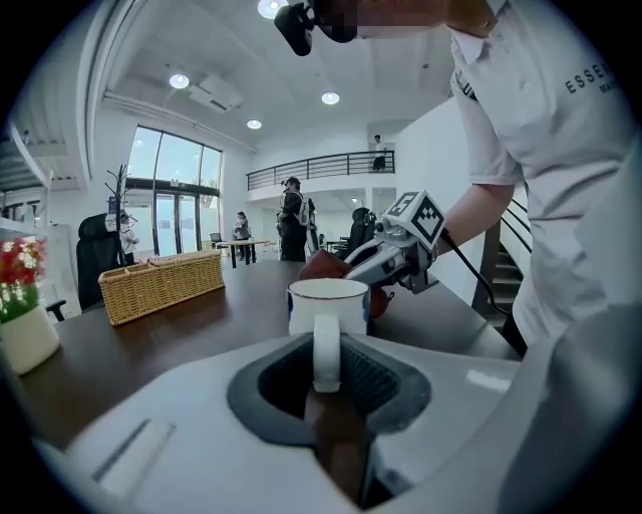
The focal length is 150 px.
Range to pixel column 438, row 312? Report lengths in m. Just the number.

0.242

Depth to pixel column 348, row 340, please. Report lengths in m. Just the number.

0.089

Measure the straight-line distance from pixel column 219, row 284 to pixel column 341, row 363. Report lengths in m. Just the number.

0.419

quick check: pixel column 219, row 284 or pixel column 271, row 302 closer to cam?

pixel column 271, row 302

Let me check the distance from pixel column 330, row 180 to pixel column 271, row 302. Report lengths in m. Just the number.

5.253

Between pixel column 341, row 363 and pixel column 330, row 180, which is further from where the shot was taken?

pixel column 330, row 180

